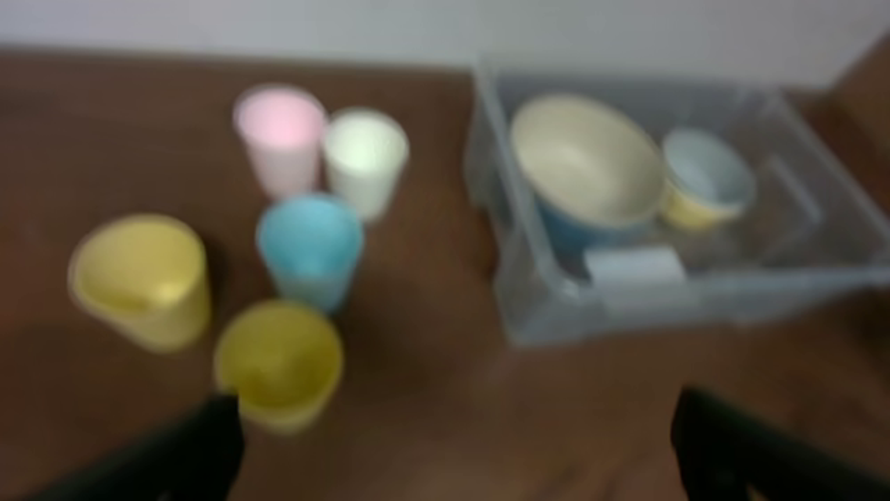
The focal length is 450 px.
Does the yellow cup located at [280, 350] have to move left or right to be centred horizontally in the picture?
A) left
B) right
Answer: B
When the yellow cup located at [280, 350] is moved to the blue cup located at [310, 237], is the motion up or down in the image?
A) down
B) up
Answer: B
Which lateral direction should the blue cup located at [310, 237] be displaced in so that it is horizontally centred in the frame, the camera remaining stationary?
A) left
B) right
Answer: B
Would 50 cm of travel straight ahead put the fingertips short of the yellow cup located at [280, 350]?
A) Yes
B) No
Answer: B
